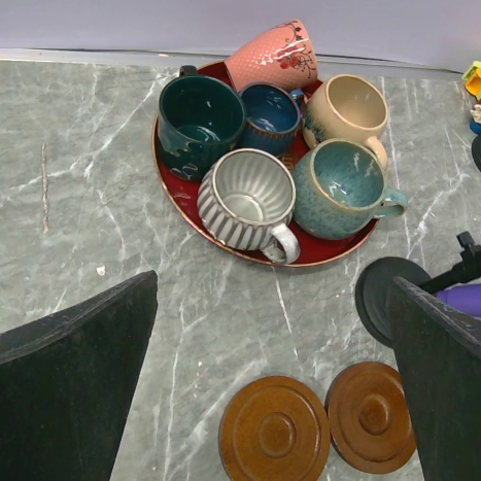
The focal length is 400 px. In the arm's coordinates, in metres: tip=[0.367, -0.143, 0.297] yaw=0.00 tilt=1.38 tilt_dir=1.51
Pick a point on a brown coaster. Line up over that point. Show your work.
Brown coaster: at (273, 426)
Spot straight below the gripper: (184, 384)
Gap right in the image ≈ 0.087 m
Gap up in the image ≈ -0.034 m
Image right, in the arm's axes = (cos(yaw), sin(yaw)) = (cos(0.00), sin(0.00)) = (1.000, 0.000)
Image up, in the arm's axes = (-sin(yaw), cos(yaw)) = (0.000, 1.000)
Move = gap right × image right + gap up × image up = 0.087 × (1.000, 0.000) + (-0.034) × (0.000, 1.000) = (0.087, -0.034) m
Target = tip + move = (0.367, -0.143) + (0.087, -0.034) = (0.454, -0.177) m
Length of the move = √(0.087² + (-0.034)²) = 0.093 m
Lined up before moving (within 0.02 m)? 0.093 ≥ 0.02, so no
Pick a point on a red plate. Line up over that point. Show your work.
Red plate: at (316, 251)
Spot straight below the gripper: (184, 384)
Gap right in the image ≈ 0.130 m
Gap up in the image ≈ 0.155 m
Image right, in the arm's axes = (cos(yaw), sin(yaw)) = (cos(0.00), sin(0.00)) = (1.000, 0.000)
Image up, in the arm's axes = (-sin(yaw), cos(yaw)) = (0.000, 1.000)
Move = gap right × image right + gap up × image up = 0.130 × (1.000, 0.000) + 0.155 × (0.000, 1.000) = (0.130, 0.155) m
Target = tip + move = (0.367, -0.143) + (0.130, 0.155) = (0.497, 0.012) m
Length of the move = √(0.130² + 0.155²) = 0.202 m
Lined up before moving (within 0.02 m)? 0.202 ≥ 0.02, so no
